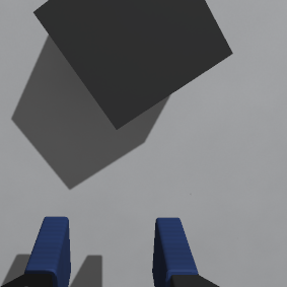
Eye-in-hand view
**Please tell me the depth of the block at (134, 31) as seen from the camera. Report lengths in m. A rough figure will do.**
Approximately 0.11 m.

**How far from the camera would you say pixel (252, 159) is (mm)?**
Approximately 187 mm.

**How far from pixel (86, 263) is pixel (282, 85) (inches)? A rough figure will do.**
Approximately 6 in.

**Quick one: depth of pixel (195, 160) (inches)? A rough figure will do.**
Approximately 7 in.

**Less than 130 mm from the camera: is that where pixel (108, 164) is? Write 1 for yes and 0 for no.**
0

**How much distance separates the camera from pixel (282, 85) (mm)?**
Approximately 175 mm.

